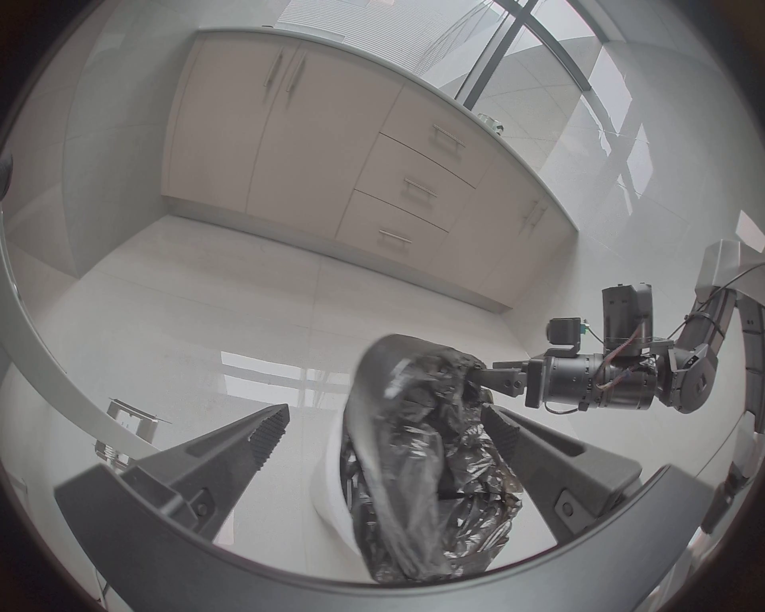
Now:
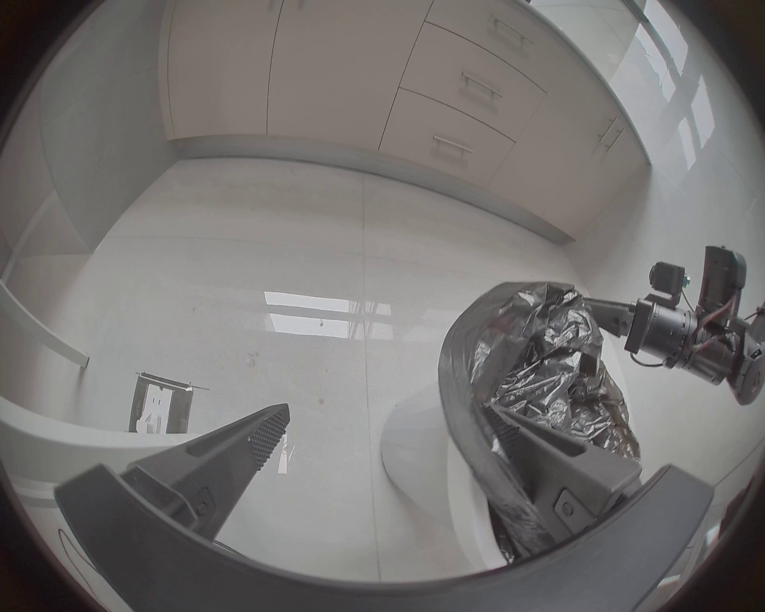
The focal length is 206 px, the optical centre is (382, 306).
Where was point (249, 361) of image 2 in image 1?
[207, 406]
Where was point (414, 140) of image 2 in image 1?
[364, 232]
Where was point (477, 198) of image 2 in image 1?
[419, 279]
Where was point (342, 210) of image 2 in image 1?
[298, 289]
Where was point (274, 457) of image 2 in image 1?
hidden
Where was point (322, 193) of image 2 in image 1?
[283, 271]
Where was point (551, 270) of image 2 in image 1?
[489, 336]
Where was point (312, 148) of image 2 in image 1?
[280, 230]
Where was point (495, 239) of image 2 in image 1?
[432, 314]
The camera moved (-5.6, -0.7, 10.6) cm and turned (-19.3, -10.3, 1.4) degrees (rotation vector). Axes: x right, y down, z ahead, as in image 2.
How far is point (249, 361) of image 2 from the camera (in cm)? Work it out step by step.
Same point in image 1: (207, 406)
Lens distortion: too large to triangulate
Depth by eye ≈ 28.8 cm
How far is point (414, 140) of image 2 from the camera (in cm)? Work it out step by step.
Same point in image 1: (364, 232)
Lens distortion: too large to triangulate
Depth by eye ≈ 56.3 cm
